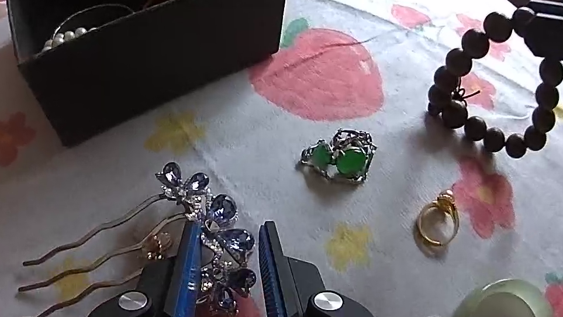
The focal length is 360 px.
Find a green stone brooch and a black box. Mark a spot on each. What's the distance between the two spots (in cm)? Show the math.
Green stone brooch: pixel (350, 150), depth: about 15.3 cm
Black box: pixel (100, 79), depth: about 14.3 cm
Offset across the image: about 11.2 cm
Depth offset = 15.3 - 14.3 = 1.0 cm
Straight-line distance = sqrt(offset across the image^2 + depth offset^2) = sqrt(11.2^2 + 1.0^2) = 11.2 cm
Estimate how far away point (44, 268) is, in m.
0.128
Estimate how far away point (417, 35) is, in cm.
21.9
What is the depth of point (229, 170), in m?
0.157
